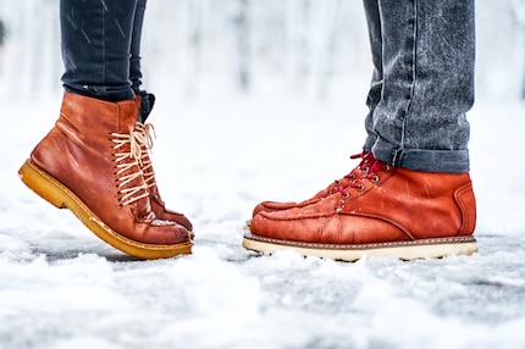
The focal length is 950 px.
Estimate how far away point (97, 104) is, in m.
1.216
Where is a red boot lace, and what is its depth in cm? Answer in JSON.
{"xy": [362, 173], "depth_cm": 127.2}
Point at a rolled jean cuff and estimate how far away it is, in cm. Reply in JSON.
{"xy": [423, 159], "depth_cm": 122.6}
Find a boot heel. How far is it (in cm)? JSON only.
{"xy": [42, 184], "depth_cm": 121.8}
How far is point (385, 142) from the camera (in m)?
1.256
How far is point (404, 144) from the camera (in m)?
1.229
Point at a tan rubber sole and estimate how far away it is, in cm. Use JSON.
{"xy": [366, 249], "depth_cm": 123.0}
